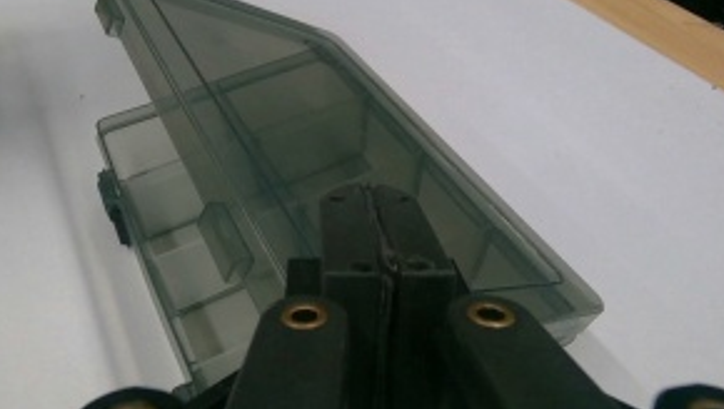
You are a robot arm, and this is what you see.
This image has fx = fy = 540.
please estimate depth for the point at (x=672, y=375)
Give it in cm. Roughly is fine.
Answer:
Approximately 23 centimetres
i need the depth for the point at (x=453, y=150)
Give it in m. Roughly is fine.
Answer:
Approximately 0.31 metres
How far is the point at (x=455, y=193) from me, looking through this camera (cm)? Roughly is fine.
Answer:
Approximately 24 centimetres
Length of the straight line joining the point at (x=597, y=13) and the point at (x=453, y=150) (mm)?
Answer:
Approximately 237 millimetres
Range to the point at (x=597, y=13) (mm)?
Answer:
Approximately 451 millimetres
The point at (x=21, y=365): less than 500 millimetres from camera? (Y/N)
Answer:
Y
